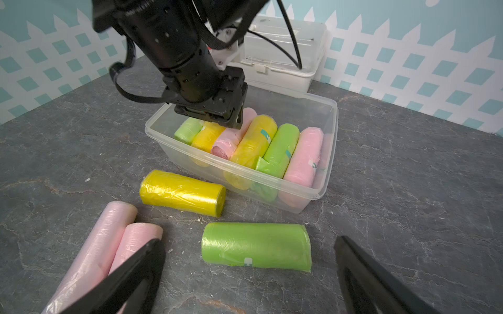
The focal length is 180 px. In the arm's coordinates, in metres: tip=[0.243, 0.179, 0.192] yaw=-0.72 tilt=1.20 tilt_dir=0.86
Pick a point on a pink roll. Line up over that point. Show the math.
Pink roll: at (226, 144)
Where the gripper would land: (250, 294)
Gap right in the picture ≈ -0.043 m
Gap up in the picture ≈ 0.195 m
Picture right, in the arm's axes = (cos(yaw), sin(yaw)) = (cos(-0.72), sin(-0.72)) = (0.752, -0.659)
Picture up, in the arm's axes = (-sin(yaw), cos(yaw)) = (0.659, 0.752)
Move = gap right * picture right + gap up * picture up = -0.043 * (0.752, -0.659) + 0.195 * (0.659, 0.752) = (0.096, 0.175) m
Target = tip + move = (0.243, 0.179) + (0.096, 0.175) = (0.339, 0.354) m
Length of the move = sqrt(0.096^2 + 0.175^2) = 0.200 m
Already lined up (within 0.02 m)? 0.200 >= 0.02, so no
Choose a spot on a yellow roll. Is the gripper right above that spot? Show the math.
Yellow roll: at (179, 192)
Where the gripper would land: (250, 294)
Gap right in the picture ≈ -0.110 m
Gap up in the picture ≈ 0.112 m
Picture right, in the arm's axes = (cos(yaw), sin(yaw)) = (cos(-0.72), sin(-0.72)) = (0.752, -0.659)
Picture up, in the arm's axes = (-sin(yaw), cos(yaw)) = (0.659, 0.752)
Move = gap right * picture right + gap up * picture up = -0.110 * (0.752, -0.659) + 0.112 * (0.659, 0.752) = (-0.009, 0.157) m
Target = tip + move = (0.243, 0.179) + (-0.009, 0.157) = (0.234, 0.336) m
Length of the move = sqrt((-0.009)^2 + 0.157^2) = 0.157 m
Lined up (within 0.02 m)? 0.157 >= 0.02, so no
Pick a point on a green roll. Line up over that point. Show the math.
Green roll: at (264, 245)
Where the gripper would land: (250, 294)
Gap right in the picture ≈ 0.018 m
Gap up in the picture ≈ 0.044 m
Picture right, in the arm's axes = (cos(yaw), sin(yaw)) = (cos(-0.72), sin(-0.72)) = (0.752, -0.659)
Picture up, in the arm's axes = (-sin(yaw), cos(yaw)) = (0.659, 0.752)
Move = gap right * picture right + gap up * picture up = 0.018 * (0.752, -0.659) + 0.044 * (0.659, 0.752) = (0.043, 0.021) m
Target = tip + move = (0.243, 0.179) + (0.043, 0.021) = (0.286, 0.200) m
Length of the move = sqrt(0.043^2 + 0.021^2) = 0.048 m
Already lined up (within 0.02 m)? 0.048 >= 0.02, so no
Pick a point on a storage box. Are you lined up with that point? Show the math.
Storage box: at (302, 109)
Where the gripper would land: (250, 294)
Gap right in the picture ≈ 0.109 m
Gap up in the picture ≈ 0.283 m
Picture right, in the arm's axes = (cos(yaw), sin(yaw)) = (cos(-0.72), sin(-0.72)) = (0.752, -0.659)
Picture up, in the arm's axes = (-sin(yaw), cos(yaw)) = (0.659, 0.752)
Move = gap right * picture right + gap up * picture up = 0.109 * (0.752, -0.659) + 0.283 * (0.659, 0.752) = (0.268, 0.141) m
Target = tip + move = (0.243, 0.179) + (0.268, 0.141) = (0.511, 0.320) m
Length of the move = sqrt(0.268^2 + 0.141^2) = 0.303 m
Lined up (within 0.02 m)? 0.303 >= 0.02, so no
